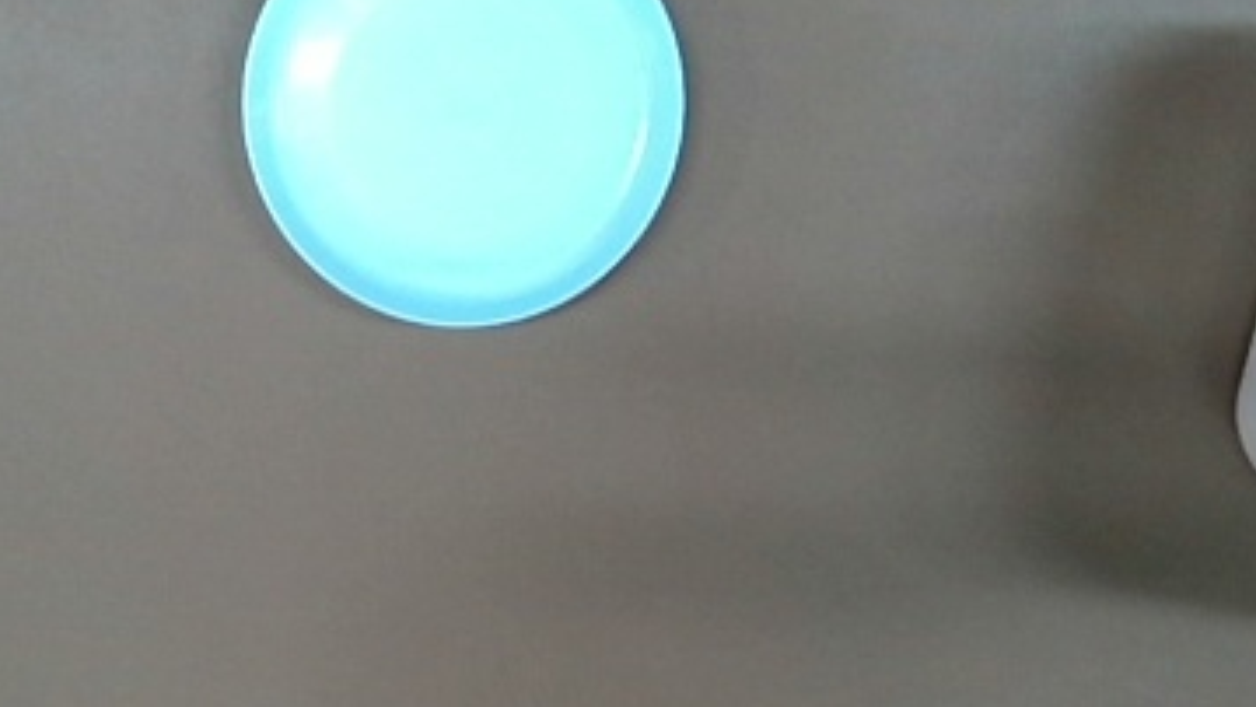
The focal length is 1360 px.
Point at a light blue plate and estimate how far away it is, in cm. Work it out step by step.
Location: (463, 82)
Opposite edges: (246, 103), (683, 103)
Size in pixels = 683 - 246 = 437 px
Physical size ≈ 18.5 cm
Distance = focal length · physical size / size in pixels = 1360 · 18.5 / 437 = 57.6 cm
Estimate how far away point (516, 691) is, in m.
0.632
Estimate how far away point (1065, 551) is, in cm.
62.0
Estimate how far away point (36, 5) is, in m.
0.580
